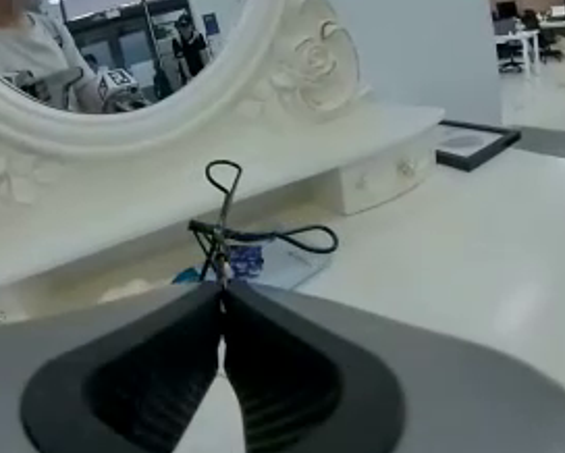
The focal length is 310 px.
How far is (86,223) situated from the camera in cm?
30.5

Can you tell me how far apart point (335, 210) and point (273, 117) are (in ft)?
0.500

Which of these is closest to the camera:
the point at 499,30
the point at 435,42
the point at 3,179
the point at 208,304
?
the point at 208,304

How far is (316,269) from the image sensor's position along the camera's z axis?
1.066 ft

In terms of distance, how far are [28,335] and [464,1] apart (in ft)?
2.831

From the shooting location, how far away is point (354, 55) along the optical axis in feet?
1.384

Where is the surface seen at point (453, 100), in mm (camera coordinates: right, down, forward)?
(385, -251, 618)

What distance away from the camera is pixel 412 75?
51.5 cm

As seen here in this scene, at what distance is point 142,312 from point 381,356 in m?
0.063

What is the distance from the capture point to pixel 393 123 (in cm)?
39.6

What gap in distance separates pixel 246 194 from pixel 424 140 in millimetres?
250

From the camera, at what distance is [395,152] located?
37.7 cm

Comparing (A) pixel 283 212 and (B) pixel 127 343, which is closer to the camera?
(B) pixel 127 343

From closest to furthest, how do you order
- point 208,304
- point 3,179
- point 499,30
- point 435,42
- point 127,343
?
point 127,343, point 208,304, point 3,179, point 435,42, point 499,30

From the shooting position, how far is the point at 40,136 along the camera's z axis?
287 millimetres

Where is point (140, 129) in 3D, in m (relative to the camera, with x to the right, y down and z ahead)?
(-0.170, -0.110, 0.336)

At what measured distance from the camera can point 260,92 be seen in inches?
15.40

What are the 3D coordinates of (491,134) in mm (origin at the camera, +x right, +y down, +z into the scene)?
(358, -134, 477)

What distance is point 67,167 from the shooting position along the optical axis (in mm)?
322

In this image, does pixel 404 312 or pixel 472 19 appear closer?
pixel 404 312

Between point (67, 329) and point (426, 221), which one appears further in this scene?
point (426, 221)

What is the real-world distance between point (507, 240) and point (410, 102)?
34.1 cm

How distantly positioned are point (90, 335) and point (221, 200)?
0.805ft
